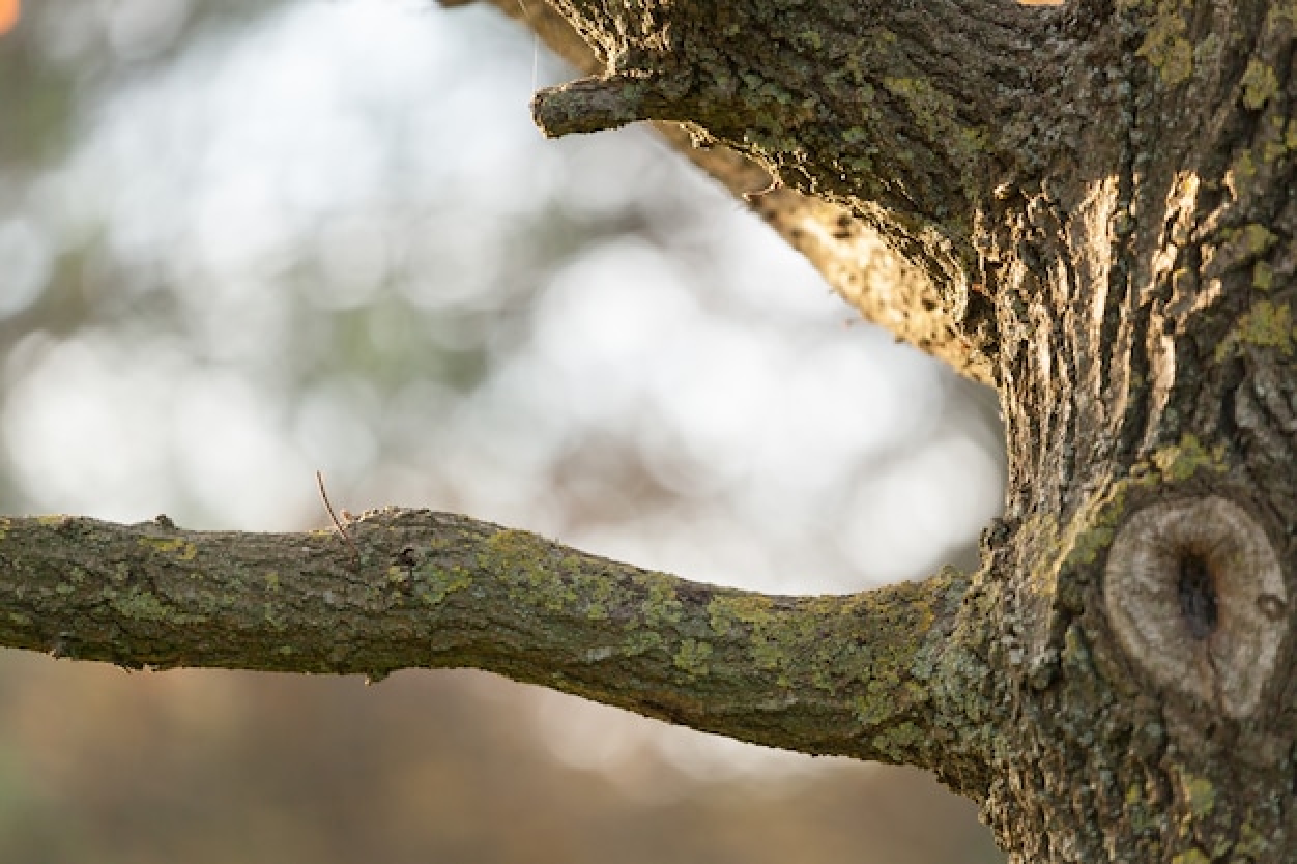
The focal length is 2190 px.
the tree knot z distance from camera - 869 millimeters.
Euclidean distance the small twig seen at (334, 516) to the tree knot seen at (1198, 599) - 378 millimeters.
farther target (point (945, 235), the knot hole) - Point (945, 235).
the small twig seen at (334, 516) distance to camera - 982 millimeters.
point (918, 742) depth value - 965 millimeters.
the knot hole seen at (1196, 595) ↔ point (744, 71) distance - 313 millimeters.
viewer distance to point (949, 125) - 988 millimeters.
